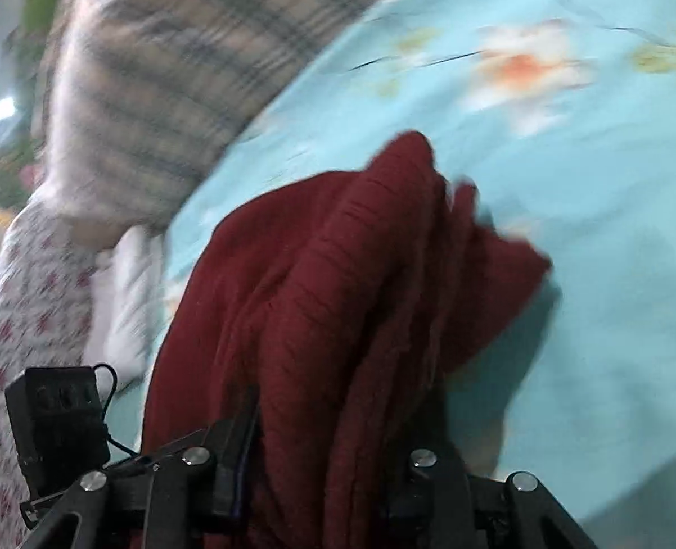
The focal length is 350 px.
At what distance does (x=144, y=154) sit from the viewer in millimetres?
482

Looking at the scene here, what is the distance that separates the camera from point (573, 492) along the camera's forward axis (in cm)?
8.7

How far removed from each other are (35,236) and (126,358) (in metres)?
0.476

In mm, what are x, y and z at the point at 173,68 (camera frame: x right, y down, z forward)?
(-203, -274, 354)

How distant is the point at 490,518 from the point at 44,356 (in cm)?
87.6

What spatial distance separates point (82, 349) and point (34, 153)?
662 millimetres

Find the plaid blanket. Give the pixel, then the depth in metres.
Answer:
[176,75], 0.364 metres

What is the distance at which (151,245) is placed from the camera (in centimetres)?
66.2

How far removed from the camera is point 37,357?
54.8 cm

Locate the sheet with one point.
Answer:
(620,226)

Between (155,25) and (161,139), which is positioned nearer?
(155,25)

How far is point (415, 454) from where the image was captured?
84 millimetres

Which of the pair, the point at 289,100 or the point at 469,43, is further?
the point at 289,100

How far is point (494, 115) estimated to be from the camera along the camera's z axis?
0.191 metres

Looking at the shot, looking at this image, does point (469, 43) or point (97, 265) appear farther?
point (97, 265)

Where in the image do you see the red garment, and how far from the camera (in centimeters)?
(356, 299), 9.8 centimeters

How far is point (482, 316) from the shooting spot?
134mm

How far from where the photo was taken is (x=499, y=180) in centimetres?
18.1

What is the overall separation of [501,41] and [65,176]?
29.52 inches

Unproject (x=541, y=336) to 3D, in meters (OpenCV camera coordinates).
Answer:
(0.089, 0.025, 0.131)
